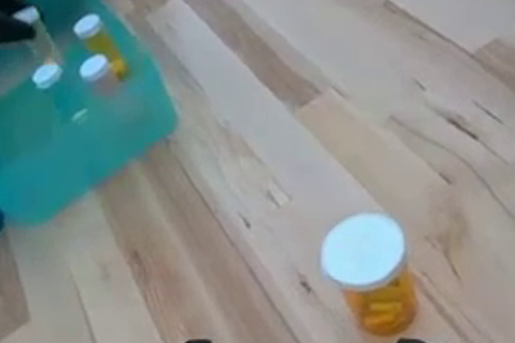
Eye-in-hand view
[request] If the fingers spread to 8 centimetres, is the bottle near (364, 240) too wide for them? Yes or no?
[reply] no
[request] Identify the direction, left or right, in which the bottle near (364, 240) must move to be horizontally centred in the picture.
[reply] left
